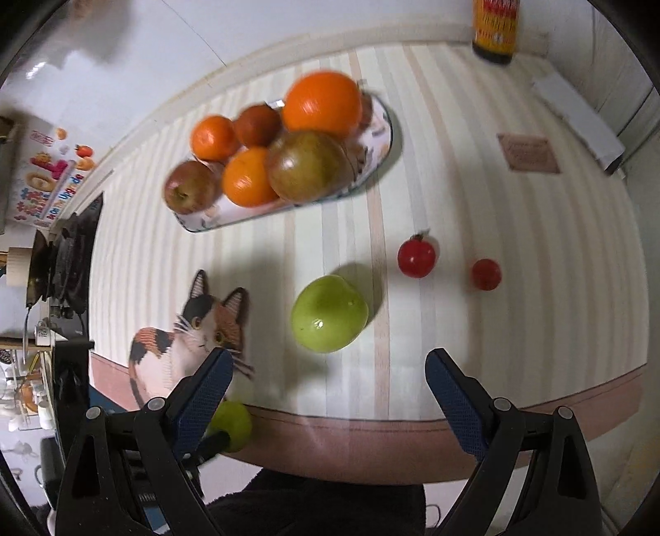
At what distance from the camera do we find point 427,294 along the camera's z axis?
0.665 ft

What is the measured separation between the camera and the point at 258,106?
217mm

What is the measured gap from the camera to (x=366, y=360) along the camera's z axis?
8.30 inches

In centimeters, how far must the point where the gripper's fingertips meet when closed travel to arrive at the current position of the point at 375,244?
12.2

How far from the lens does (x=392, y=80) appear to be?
23.9cm

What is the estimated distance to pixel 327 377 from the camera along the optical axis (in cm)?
21.8

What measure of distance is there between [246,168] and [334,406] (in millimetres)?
230

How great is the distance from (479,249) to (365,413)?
17.5 cm

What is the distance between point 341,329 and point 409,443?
130 millimetres

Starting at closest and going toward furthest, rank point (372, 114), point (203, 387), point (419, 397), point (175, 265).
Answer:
point (203, 387)
point (419, 397)
point (372, 114)
point (175, 265)

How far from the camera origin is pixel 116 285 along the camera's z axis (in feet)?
1.137

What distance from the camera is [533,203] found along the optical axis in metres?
0.179

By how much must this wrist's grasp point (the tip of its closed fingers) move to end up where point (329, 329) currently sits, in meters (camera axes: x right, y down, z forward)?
(0.000, -0.002, 0.046)

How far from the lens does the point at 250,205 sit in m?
0.228

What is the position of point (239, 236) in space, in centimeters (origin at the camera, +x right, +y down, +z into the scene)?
(-9.9, -4.8, 26.7)

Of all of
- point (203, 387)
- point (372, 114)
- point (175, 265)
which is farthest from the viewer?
point (175, 265)

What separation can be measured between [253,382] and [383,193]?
0.741ft

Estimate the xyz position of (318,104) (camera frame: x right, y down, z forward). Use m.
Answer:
(-0.008, -0.147, 0.178)

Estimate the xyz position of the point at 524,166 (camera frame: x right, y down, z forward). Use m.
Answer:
(0.201, -0.116, 0.184)

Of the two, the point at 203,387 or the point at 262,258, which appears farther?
the point at 262,258

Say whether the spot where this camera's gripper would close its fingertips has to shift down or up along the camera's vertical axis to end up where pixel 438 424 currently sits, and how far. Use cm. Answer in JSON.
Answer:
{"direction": "down", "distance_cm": 9.0}

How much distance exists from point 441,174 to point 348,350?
0.185 m

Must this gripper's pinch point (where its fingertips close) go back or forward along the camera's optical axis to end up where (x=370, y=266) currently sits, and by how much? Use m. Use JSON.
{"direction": "forward", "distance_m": 0.091}

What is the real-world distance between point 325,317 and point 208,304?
0.162 metres

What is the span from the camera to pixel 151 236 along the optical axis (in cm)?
32.5

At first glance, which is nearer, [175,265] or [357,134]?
[357,134]

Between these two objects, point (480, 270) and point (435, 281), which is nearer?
point (480, 270)
